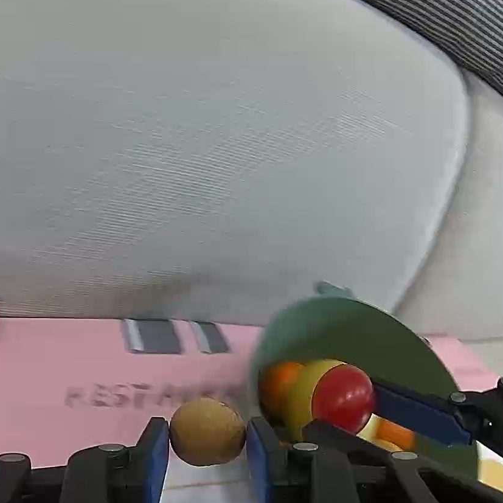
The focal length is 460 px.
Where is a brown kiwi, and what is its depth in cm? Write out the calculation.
Pixel: (208, 432)
Edge pixels: (208, 397), (208, 466)
Apparent span = 466 - 397 = 69 px
True span ≈ 2.1 cm
Distance = focal length · true span / apparent span = 460 · 2.1 / 69 = 14.0 cm
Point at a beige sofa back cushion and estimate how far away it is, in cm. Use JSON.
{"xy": [88, 128], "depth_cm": 25.8}
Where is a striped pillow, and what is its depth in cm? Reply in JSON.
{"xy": [483, 6], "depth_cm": 30.0}
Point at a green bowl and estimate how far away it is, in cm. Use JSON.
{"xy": [404, 340], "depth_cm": 34.9}
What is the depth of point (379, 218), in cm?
38.4
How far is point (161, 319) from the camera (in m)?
0.365
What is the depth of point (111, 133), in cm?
26.5
